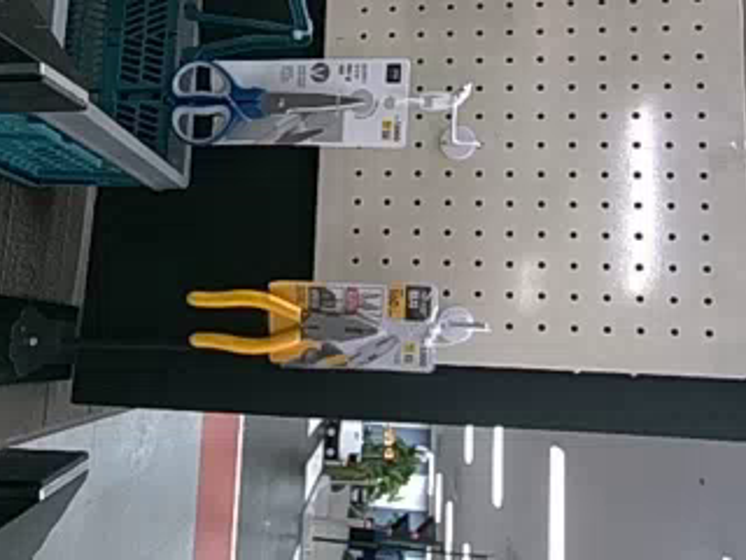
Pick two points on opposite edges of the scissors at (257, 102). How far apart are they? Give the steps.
Real size: about 16.4 cm
Opposite edges: (176, 102), (364, 102)
Size in pixels = 364 - 176 = 188 px
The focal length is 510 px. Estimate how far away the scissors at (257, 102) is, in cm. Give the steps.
Distance from the camera = focal length * real size / size in pixels = 510 * 16.4 / 188 = 44.5 cm
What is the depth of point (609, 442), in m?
2.503
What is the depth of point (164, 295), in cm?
54.2
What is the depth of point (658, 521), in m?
2.435
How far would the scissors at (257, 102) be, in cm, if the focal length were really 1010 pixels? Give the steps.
Distance from the camera = focal length * real size / size in pixels = 1010 * 16.4 / 188 = 88.1 cm
